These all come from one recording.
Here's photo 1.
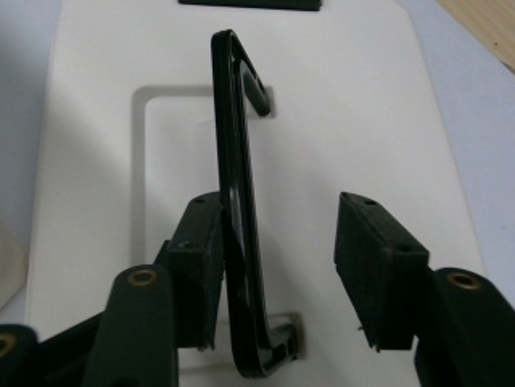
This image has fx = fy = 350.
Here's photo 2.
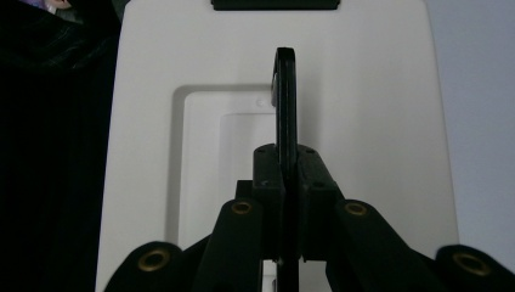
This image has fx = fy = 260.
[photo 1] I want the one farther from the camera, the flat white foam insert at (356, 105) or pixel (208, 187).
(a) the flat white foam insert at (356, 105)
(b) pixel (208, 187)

a

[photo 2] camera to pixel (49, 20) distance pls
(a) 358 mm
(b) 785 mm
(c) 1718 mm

a

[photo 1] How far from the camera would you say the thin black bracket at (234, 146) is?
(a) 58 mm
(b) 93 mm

b

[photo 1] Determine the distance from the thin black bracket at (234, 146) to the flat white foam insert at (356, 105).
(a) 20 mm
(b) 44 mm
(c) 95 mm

c

